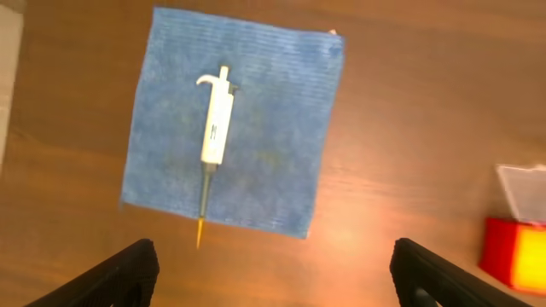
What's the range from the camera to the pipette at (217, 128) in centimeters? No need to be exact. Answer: 40 cm.
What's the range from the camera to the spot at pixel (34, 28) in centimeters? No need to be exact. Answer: 43 cm.
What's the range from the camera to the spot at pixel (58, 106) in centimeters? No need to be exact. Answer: 43 cm.
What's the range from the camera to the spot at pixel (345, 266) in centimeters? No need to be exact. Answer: 42 cm.
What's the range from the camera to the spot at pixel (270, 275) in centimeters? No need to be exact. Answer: 42 cm.
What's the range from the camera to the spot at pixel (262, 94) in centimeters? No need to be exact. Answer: 42 cm.
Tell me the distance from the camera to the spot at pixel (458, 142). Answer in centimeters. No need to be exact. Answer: 41 cm.
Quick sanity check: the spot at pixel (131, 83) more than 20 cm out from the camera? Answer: Yes.
